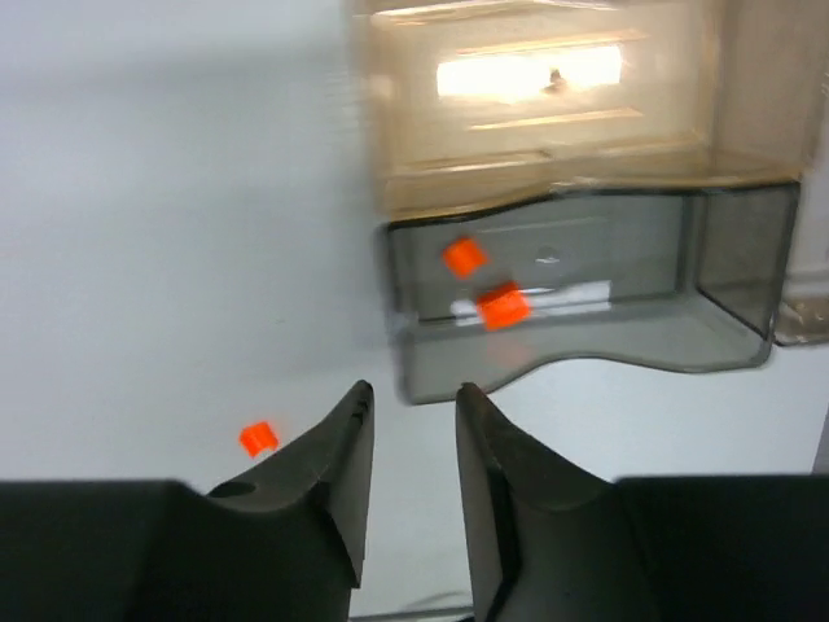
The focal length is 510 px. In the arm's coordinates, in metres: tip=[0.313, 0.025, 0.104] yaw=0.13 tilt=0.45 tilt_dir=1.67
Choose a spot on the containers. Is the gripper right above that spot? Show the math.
Containers: at (726, 277)
Spot straight below the gripper: (411, 270)
Error right in the image ≈ 0.149 m
Error up in the image ≈ 0.003 m
Image right, in the arm's axes = (cos(yaw), sin(yaw)) = (cos(0.13), sin(0.13)) = (0.992, 0.130)
Image up, in the arm's axes = (-sin(yaw), cos(yaw)) = (-0.130, 0.992)
Move = error right × image right + error up × image up = 0.149 × (0.992, 0.130) + 0.003 × (-0.130, 0.992) = (0.147, 0.022) m
New position = tip + move = (0.313, 0.025) + (0.147, 0.022) = (0.460, 0.047) m
Distance to move = √(0.147² + 0.022²) = 0.149 m
Lined up (within 0.02 m)? 0.149 ≥ 0.02, so no
